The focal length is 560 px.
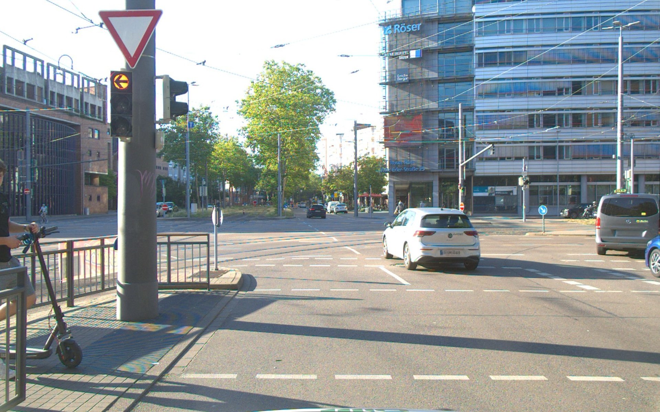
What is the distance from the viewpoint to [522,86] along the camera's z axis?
5977 centimetres

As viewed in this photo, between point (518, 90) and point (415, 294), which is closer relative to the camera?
point (415, 294)

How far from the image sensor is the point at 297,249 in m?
19.4

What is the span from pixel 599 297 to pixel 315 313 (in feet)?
16.4

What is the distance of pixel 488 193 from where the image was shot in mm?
62523

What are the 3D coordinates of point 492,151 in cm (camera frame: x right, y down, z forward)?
(1699, -532, 6024)

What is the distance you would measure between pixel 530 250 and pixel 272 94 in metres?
52.1

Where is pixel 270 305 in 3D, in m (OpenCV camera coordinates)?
(-1.00, 1.50, 8.52)

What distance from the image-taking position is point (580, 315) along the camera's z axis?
7.92 metres

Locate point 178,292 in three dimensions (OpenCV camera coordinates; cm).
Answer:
(-273, 149, 967)

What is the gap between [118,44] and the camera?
6916 mm

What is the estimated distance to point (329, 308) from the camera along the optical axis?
8.25 meters

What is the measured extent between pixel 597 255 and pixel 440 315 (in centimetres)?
1117

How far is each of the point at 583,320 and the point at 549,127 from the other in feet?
185

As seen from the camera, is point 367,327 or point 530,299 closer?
point 367,327

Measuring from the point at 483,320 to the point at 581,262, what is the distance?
8.83 metres

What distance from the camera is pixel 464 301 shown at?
8955mm

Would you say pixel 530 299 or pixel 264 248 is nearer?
pixel 530 299

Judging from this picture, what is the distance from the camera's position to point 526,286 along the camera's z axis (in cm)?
1068

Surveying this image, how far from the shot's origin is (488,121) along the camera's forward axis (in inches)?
2377

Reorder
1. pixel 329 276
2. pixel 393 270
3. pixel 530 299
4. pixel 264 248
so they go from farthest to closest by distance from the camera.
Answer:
pixel 264 248, pixel 393 270, pixel 329 276, pixel 530 299

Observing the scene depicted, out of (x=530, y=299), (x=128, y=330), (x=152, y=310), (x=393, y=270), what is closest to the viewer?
(x=128, y=330)

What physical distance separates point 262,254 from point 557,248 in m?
9.96
